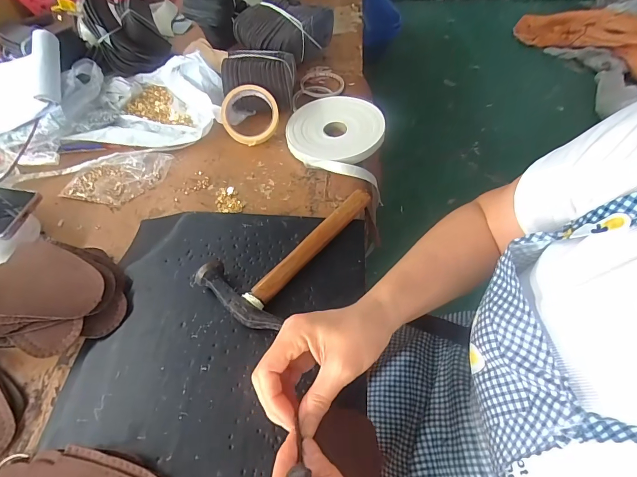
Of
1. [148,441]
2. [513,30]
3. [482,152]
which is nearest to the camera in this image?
[148,441]

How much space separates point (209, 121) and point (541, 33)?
2.376 m

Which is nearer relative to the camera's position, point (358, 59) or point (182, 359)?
point (182, 359)

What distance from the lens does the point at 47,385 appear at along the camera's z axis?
1.249 ft

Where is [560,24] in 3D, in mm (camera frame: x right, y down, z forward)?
(1429, -1267, 2082)

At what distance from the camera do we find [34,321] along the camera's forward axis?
0.375m

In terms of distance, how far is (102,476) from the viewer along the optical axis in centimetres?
30.3

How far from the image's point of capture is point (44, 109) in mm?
567

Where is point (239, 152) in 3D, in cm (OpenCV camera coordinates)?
(-13.4, -14.5, 59.5)

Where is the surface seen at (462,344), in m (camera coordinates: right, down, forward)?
(0.182, 0.135, 0.447)

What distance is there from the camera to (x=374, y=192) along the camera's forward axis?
0.577m

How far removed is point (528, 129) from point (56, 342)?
1966 millimetres

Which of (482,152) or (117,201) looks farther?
(482,152)

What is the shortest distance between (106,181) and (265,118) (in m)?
0.288

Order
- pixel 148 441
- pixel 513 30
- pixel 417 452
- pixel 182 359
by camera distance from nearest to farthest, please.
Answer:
1. pixel 148 441
2. pixel 182 359
3. pixel 417 452
4. pixel 513 30

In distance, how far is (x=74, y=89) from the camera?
58.0 cm

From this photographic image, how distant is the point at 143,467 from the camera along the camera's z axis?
0.310 m

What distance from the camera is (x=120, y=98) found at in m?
0.653

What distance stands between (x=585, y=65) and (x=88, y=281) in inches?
98.40

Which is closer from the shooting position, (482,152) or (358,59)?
(358,59)

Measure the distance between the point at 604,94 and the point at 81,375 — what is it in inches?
94.01

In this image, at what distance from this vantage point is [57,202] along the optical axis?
1.750 ft

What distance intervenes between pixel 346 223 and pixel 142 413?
306mm
